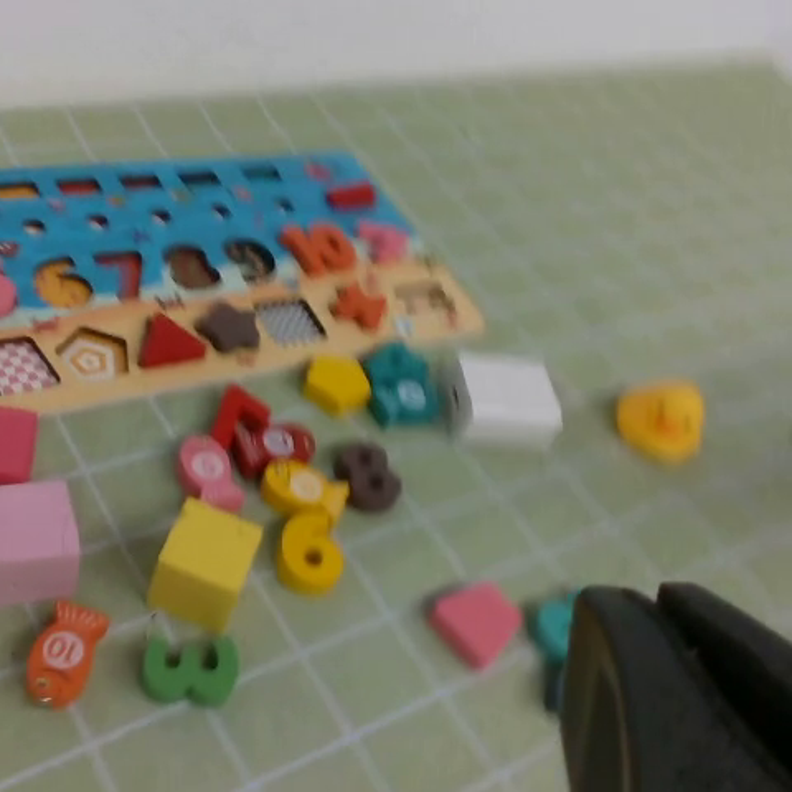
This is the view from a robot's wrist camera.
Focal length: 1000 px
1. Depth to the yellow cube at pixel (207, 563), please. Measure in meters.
About 0.391 m.
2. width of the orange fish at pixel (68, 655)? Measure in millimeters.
About 23 mm.
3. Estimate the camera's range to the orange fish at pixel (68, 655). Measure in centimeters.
About 37.7 cm.
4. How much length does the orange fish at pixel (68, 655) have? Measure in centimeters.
About 4.0 cm.
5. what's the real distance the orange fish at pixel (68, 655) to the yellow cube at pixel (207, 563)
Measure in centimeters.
About 6.2 cm.
